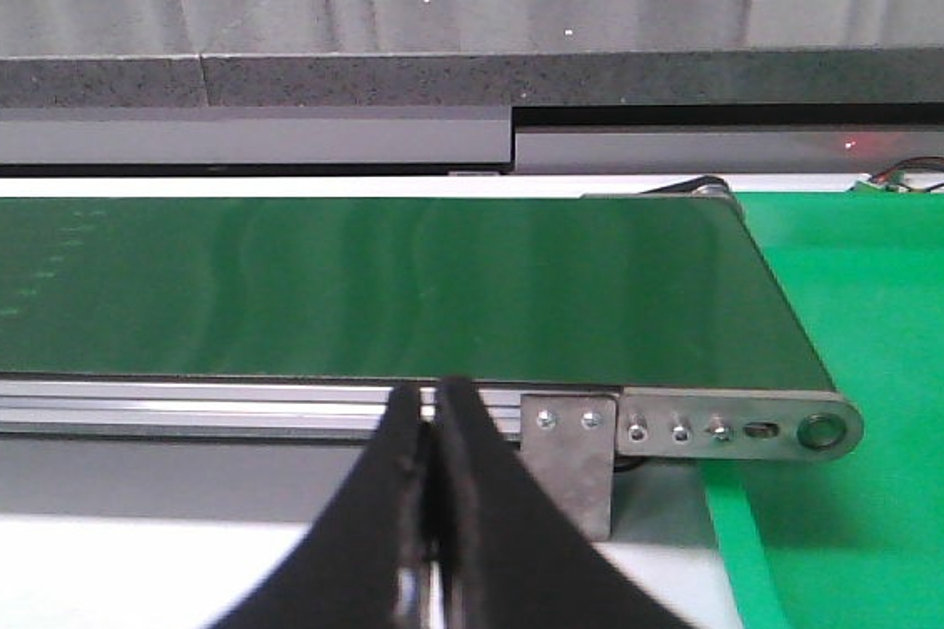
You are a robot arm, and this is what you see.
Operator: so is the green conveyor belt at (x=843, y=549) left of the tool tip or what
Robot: no
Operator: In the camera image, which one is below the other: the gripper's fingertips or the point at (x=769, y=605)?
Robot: The point at (x=769, y=605) appears below the gripper's fingertips in the camera image.
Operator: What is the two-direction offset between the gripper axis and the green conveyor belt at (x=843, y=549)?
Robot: It's 15.3 cm right and 15.4 cm down.
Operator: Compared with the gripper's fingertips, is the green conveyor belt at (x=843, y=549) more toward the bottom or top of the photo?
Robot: The green conveyor belt at (x=843, y=549) is nearer the bottom of the photo than the gripper's fingertips.
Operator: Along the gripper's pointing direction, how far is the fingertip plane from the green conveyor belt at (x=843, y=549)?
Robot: The green conveyor belt at (x=843, y=549): 15.1 cm.
